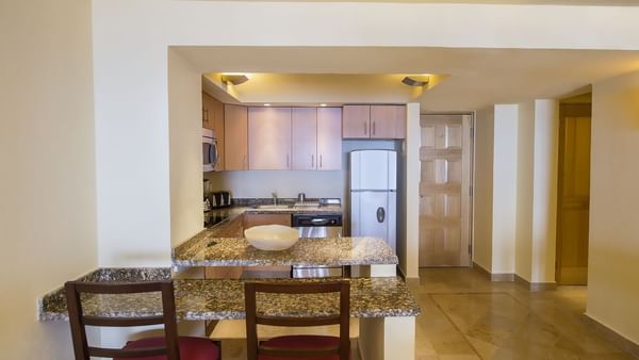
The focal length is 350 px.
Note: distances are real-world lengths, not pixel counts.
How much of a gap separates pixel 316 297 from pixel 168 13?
1.78 m

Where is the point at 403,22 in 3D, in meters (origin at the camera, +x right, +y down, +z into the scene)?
(0.48, -0.90, 2.03)

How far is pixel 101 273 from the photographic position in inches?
79.5

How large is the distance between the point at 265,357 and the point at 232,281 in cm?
58

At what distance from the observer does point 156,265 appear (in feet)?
6.81

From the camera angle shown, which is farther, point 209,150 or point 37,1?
point 209,150

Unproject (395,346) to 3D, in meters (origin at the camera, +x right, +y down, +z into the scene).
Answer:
(0.37, 0.82, 1.74)

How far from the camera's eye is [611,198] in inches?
112

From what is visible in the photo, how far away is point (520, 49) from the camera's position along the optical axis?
2070 millimetres

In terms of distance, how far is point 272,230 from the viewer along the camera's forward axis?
2.25 m

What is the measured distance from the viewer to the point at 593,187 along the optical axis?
3.05 meters

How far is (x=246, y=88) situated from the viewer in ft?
13.7

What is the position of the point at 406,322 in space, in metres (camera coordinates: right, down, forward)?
(0.42, 0.69, 1.72)

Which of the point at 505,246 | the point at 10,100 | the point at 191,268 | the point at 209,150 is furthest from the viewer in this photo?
the point at 505,246

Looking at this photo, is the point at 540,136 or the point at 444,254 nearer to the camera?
the point at 540,136

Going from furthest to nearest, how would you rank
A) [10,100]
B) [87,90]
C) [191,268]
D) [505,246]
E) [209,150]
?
[505,246] → [209,150] → [191,268] → [87,90] → [10,100]

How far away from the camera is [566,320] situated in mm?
3277

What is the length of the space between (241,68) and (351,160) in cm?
210

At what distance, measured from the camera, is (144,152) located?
204 centimetres

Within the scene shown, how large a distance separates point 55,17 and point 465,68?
243 centimetres

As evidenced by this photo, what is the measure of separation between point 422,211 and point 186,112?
3.55m

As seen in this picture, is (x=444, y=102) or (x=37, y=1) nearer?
(x=37, y=1)

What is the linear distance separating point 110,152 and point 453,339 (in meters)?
2.89
